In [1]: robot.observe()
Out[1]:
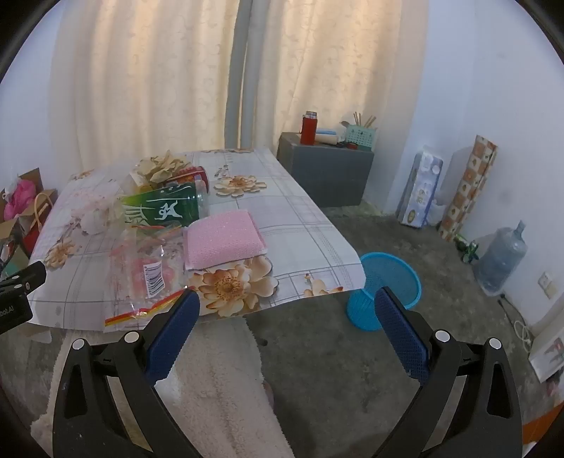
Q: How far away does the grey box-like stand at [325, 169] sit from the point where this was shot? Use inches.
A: roughly 47.5 inches
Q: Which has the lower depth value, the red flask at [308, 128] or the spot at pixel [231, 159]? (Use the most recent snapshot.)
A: the spot at pixel [231, 159]
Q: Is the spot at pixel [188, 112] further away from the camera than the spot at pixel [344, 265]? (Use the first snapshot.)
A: yes
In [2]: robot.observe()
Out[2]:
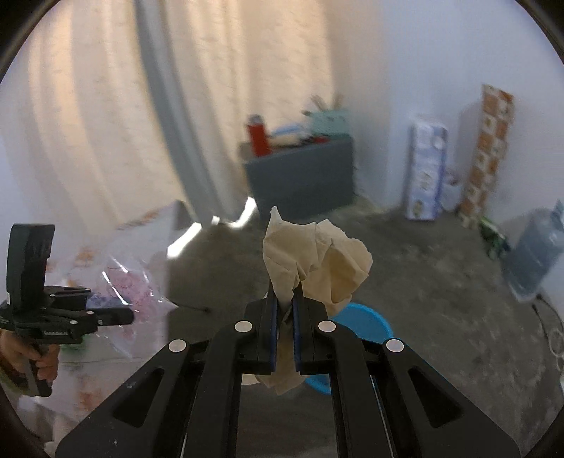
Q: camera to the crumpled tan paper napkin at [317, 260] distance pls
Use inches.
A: roughly 4.5 inches
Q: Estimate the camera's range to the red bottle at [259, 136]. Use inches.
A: roughly 33.4 inches
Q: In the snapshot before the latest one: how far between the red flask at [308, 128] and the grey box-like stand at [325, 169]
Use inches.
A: roughly 10.1 inches
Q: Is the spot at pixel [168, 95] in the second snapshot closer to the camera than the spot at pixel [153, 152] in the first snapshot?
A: yes
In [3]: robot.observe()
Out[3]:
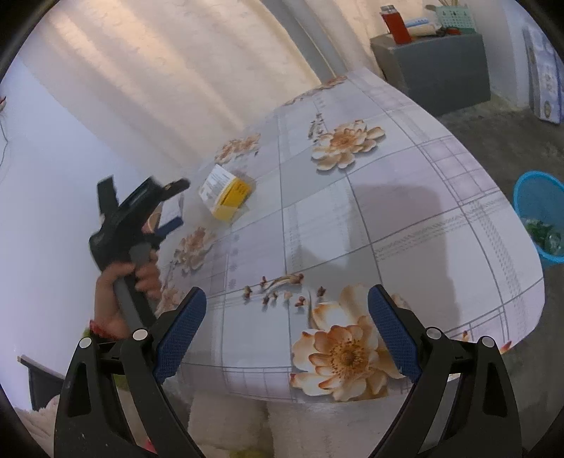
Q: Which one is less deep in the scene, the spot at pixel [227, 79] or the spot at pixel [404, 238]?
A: the spot at pixel [404, 238]
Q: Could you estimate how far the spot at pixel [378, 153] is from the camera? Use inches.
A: roughly 9.6 inches
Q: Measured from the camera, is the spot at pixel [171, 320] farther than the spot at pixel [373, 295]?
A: no
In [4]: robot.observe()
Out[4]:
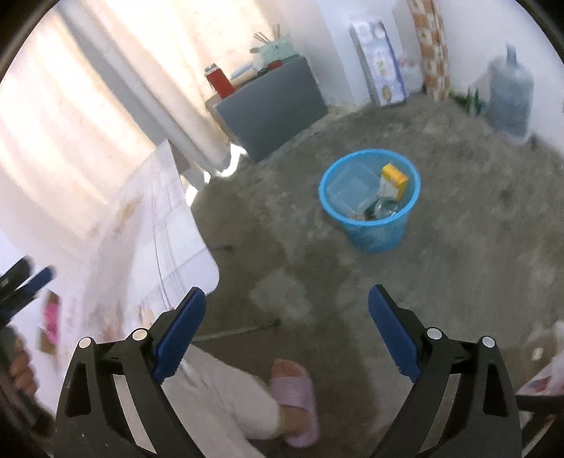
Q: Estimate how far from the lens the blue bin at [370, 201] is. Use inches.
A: roughly 23.0 inches
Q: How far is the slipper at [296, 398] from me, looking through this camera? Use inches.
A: roughly 16.0 inches
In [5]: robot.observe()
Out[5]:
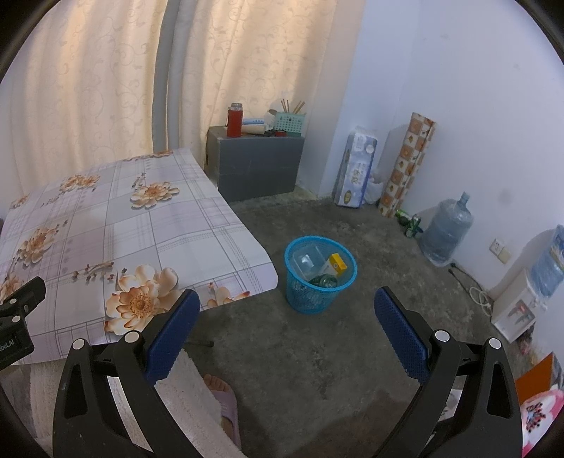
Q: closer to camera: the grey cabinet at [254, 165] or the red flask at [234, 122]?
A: the red flask
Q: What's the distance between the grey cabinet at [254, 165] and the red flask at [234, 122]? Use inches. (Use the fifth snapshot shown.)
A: roughly 11.2 inches
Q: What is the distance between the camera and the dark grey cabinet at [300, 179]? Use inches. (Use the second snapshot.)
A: roughly 39.0 inches
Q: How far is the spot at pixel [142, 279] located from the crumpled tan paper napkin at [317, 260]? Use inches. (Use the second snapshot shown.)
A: roughly 14.5 inches
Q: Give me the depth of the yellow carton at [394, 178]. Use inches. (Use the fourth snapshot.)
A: roughly 20.3 inches
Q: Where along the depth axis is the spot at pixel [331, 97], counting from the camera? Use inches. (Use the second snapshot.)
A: roughly 33.7 inches
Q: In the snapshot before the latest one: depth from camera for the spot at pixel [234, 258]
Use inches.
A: roughly 32.5 inches
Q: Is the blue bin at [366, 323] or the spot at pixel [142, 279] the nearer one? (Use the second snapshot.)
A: the spot at pixel [142, 279]
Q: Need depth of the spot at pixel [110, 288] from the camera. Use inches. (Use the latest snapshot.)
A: roughly 8.6 inches
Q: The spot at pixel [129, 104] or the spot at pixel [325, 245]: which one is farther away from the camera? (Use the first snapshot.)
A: the spot at pixel [129, 104]
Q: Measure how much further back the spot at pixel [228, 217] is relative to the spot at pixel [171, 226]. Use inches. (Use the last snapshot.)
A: roughly 2.1 inches
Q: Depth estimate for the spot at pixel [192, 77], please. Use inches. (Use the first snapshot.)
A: roughly 33.5 inches
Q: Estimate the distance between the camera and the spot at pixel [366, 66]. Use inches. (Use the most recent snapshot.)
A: roughly 39.0 inches
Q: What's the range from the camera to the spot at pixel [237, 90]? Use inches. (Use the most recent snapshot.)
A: roughly 44.3 inches
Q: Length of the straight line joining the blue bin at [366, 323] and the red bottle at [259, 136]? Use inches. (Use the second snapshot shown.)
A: roughly 31.6 inches
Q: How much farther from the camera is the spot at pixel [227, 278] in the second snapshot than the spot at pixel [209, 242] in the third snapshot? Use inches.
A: 19.3 inches
